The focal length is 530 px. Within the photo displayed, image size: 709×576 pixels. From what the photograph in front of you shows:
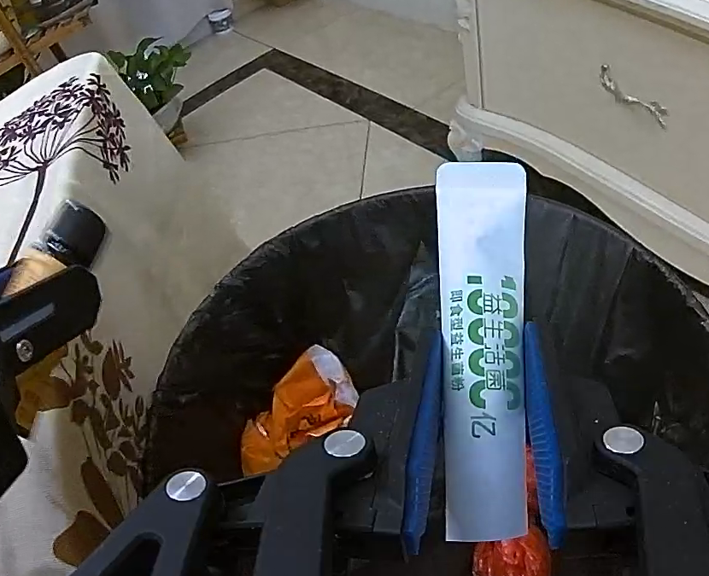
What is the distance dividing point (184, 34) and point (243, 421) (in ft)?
6.319

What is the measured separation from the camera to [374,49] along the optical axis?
1.516m

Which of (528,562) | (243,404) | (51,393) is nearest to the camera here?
(51,393)

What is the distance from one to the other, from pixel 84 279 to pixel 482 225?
110mm

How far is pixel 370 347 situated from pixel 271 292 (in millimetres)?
65

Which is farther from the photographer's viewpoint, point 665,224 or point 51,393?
point 665,224

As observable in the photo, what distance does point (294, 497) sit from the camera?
7.4 cm

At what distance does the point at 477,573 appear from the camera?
0.222 m

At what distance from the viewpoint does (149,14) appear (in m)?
1.653

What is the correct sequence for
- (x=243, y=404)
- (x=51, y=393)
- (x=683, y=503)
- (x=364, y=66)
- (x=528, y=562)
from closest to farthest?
1. (x=683, y=503)
2. (x=51, y=393)
3. (x=528, y=562)
4. (x=243, y=404)
5. (x=364, y=66)

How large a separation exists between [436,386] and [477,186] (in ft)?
0.176

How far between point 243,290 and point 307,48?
155.3 centimetres

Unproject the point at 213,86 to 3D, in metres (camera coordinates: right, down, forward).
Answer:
(-0.489, -0.629, 1.589)

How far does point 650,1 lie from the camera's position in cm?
46.0

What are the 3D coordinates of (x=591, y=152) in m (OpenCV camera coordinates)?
(0.376, -0.215, 0.758)

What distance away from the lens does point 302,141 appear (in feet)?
4.225

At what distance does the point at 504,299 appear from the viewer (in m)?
0.121

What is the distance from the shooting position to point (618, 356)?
240 mm

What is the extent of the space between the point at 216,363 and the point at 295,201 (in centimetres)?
91.1

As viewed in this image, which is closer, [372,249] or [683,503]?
[683,503]

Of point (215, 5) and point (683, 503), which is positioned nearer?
point (683, 503)

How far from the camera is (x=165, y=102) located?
49.09 inches

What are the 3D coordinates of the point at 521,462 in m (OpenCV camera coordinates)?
(0.036, 0.041, 0.113)
